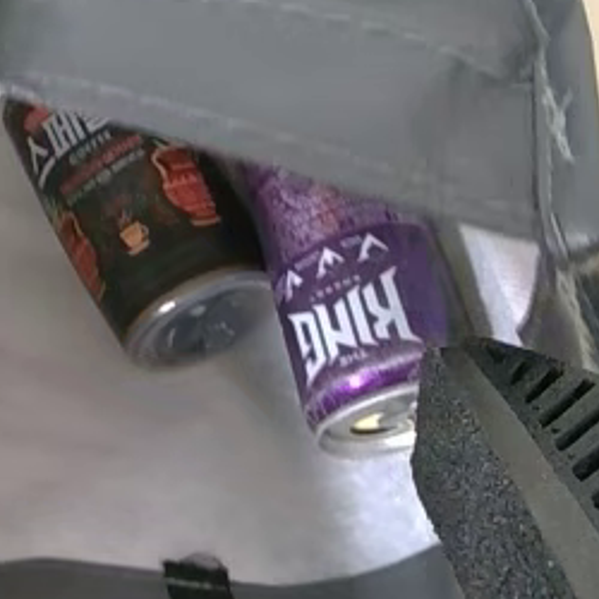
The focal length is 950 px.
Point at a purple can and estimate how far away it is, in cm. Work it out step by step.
Position in the image: (353, 267)
Edges: (281, 318), (440, 275)
Size in the image = sqrt((440 - 281)^2 + (318 - 275)^2) = 165 px
Physical size: about 5.0 cm
Depth = focal length * physical size / size in the image = 950 * 5.0 / 165 = 28.8 cm
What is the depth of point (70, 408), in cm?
34.6
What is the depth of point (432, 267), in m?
0.28
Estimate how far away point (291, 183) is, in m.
0.31
